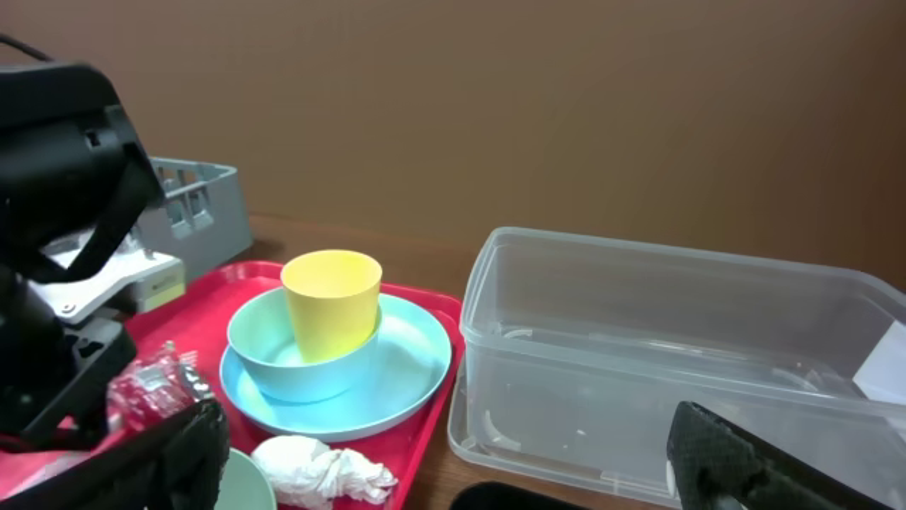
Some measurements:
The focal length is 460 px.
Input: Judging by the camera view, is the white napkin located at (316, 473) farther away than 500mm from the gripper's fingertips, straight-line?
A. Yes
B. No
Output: B.
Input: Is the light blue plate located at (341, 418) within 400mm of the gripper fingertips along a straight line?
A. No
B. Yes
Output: B.
